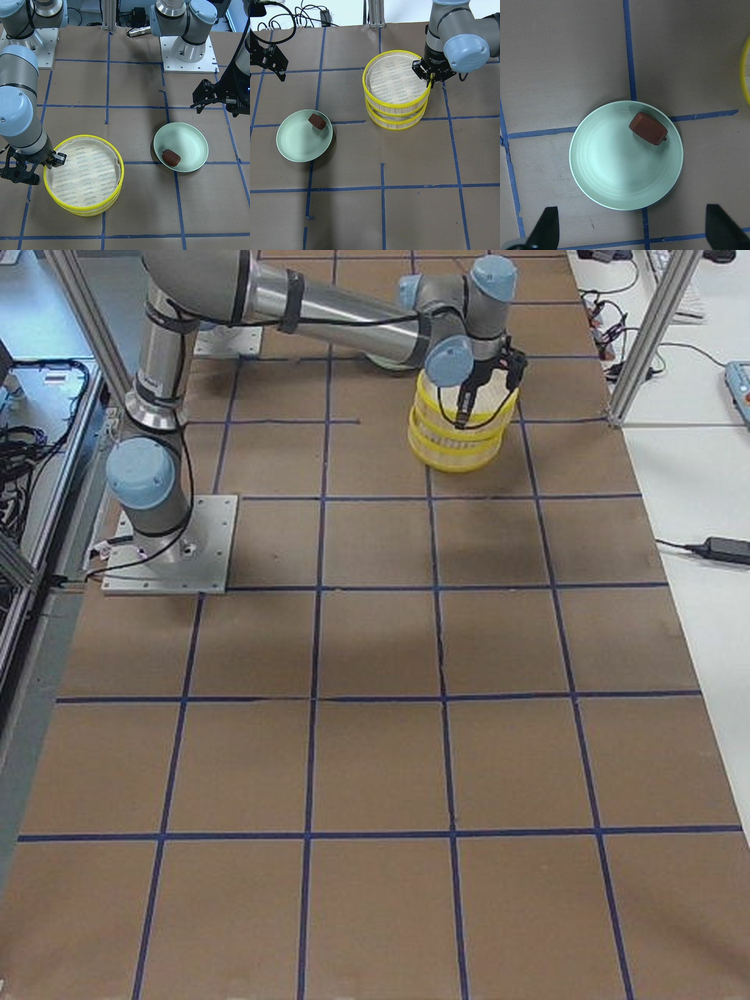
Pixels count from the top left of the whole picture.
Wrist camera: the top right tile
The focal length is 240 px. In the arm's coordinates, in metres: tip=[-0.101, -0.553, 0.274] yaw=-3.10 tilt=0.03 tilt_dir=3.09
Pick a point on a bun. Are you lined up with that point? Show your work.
Bun: pixel (648, 128)
Where the gripper would land: (616, 140)
Error right in the image ≈ 0.051 m
Error up in the image ≈ 0.025 m
Image right, in the arm's axes = (cos(yaw), sin(yaw)) = (cos(-3.10), sin(-3.10)) = (-0.999, -0.042)
Image up, in the arm's axes = (-sin(yaw), cos(yaw)) = (0.042, -0.999)
Move = error right × image right + error up × image up = 0.051 × (-0.999, -0.042) + 0.025 × (0.042, -0.999) = (-0.050, -0.027) m
New position = tip + move = (-0.101, -0.553) + (-0.050, -0.027) = (-0.151, -0.580) m
Length of the move = √((-0.050)² + (-0.027)²) = 0.057 m
Lined up (within 0.02 m)? 0.057 ≥ 0.02, so no
